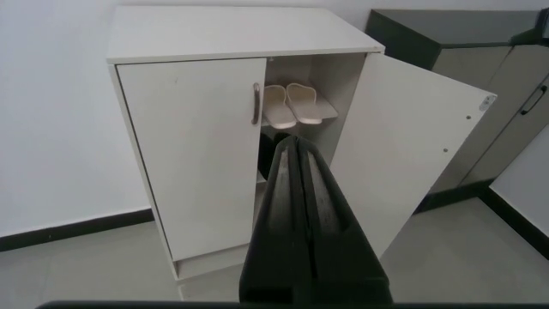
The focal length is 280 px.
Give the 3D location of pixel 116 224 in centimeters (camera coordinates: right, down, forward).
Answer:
(-48.8, 21.2, 87.7)

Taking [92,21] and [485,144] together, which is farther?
[485,144]

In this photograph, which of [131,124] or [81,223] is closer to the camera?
[131,124]

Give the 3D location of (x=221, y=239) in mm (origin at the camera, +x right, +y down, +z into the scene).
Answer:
(-131, 211, 717)

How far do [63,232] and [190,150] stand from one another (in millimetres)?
629

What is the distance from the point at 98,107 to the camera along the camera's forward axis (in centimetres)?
63.6

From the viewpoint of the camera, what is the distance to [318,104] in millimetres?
674

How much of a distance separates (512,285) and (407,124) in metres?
0.81

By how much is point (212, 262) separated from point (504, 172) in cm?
110.8

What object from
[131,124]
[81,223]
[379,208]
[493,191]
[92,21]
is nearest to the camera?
[131,124]

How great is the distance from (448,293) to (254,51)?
3.024ft

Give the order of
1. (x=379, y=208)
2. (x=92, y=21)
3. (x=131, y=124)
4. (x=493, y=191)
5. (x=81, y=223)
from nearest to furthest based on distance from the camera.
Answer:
(x=131, y=124)
(x=92, y=21)
(x=379, y=208)
(x=81, y=223)
(x=493, y=191)

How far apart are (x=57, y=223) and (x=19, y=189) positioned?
152 mm

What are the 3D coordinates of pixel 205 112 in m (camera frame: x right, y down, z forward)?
(-0.108, -0.071, 0.450)

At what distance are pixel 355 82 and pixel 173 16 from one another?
35.7 centimetres

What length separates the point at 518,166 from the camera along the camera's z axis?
3.322 feet

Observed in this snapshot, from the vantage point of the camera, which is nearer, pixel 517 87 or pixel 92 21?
pixel 92 21

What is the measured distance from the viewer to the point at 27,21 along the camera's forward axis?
504mm

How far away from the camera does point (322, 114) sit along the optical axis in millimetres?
638

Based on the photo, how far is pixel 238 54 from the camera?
0.40m

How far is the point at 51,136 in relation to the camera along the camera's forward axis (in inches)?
25.38

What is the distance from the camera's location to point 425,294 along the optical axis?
84.9cm

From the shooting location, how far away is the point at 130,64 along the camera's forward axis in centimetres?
36.5
